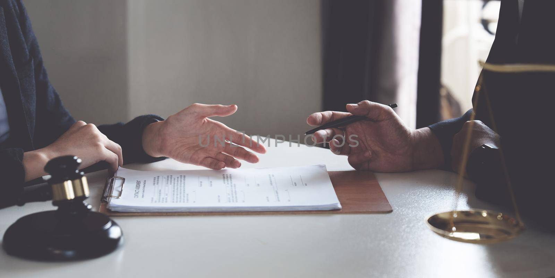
Prompt: What's the distance to the scale pan from the camera position?
Response: about 62.7 cm

Prompt: At what distance from the camera does the contract document appear?
Response: about 73.7 cm

Prompt: What's the z-distance of the spot at (85,213) from the camera?
Response: about 60.2 cm

Prompt: Let me know the depth of the black pen.
Response: about 85.7 cm

Prompt: Which is nearer to the camera, would you say: the wooden clipboard or the spot at (365,127)?
Response: the wooden clipboard

Prompt: What depth would a depth sensor at the camera report for the spot at (139,207)?
Response: about 67.9 cm

Prompt: I want to know how far the spot at (79,213) is from the camera.
Response: about 59.7 cm

